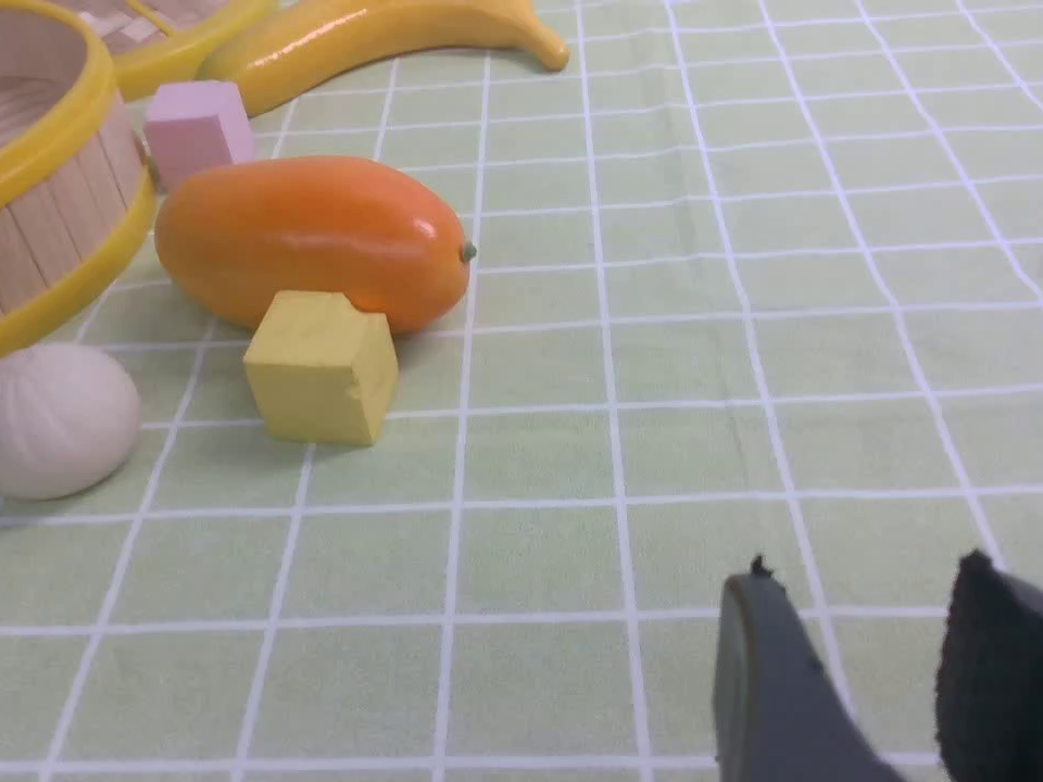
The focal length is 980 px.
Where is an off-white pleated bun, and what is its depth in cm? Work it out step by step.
Pixel: (50, 421)
Edge pixels: (22, 349), (79, 491)
Apparent span = √((79 - 22)² + (491 - 349)²) = 153 px
Real span ≈ 4.9 cm
Distance from the camera = focal length × real span / apparent span = 980 × 4.9 / 153 = 31.4 cm
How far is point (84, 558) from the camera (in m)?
0.313
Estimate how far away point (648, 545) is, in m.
0.292
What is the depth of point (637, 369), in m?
0.347
